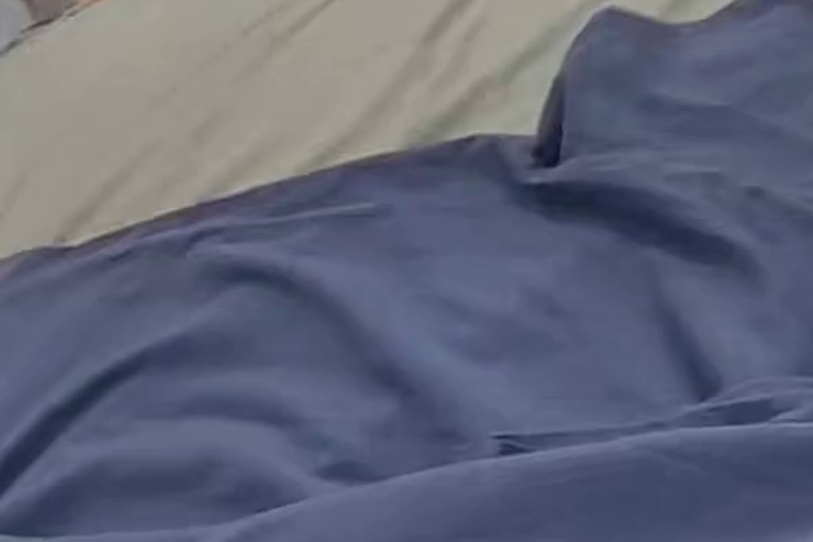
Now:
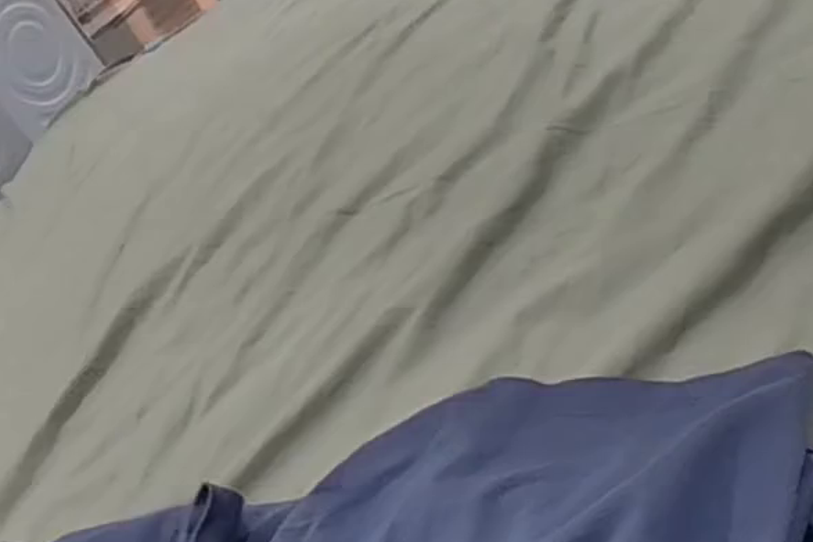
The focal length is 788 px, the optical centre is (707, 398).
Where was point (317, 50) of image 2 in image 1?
[220, 30]
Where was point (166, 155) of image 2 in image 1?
[60, 123]
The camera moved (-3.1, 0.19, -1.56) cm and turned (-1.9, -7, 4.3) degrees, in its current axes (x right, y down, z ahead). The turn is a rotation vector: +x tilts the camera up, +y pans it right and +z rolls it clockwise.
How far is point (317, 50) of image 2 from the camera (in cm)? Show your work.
Same point in image 1: (220, 30)
Lens distortion: too large to triangulate
Depth ≈ 63.8 cm
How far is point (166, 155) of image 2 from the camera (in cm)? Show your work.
Same point in image 1: (60, 123)
Lens distortion: too large to triangulate
Depth ≈ 61.7 cm
